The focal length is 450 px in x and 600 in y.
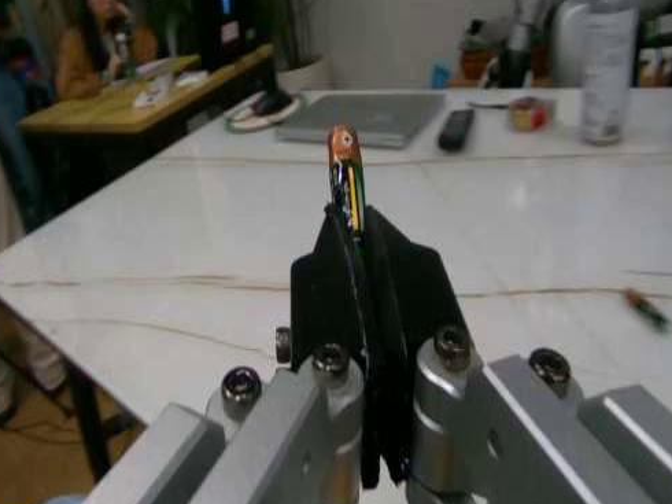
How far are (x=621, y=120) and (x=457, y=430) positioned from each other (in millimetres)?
673

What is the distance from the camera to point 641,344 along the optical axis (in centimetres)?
38.7

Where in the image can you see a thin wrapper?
(347, 179)

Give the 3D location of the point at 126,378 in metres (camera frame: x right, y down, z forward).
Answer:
(-0.233, 0.105, 0.480)

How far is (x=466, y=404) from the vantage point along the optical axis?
8.7 cm

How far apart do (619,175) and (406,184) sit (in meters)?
0.271

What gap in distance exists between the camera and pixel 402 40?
2742 mm

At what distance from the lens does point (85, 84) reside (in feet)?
6.806

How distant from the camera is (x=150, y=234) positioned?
73.4cm

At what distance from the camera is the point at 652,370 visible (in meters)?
0.366

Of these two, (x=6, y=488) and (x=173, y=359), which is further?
(x=6, y=488)

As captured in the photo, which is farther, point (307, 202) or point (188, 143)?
point (188, 143)

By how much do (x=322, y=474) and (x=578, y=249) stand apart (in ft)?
1.589

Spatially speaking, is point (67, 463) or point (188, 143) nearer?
point (188, 143)

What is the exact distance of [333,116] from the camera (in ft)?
3.005

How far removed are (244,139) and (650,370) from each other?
32.40 inches

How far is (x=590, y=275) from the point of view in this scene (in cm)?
45.9

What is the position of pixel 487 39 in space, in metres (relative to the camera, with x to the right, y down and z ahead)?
(0.739, -0.782, 2.188)
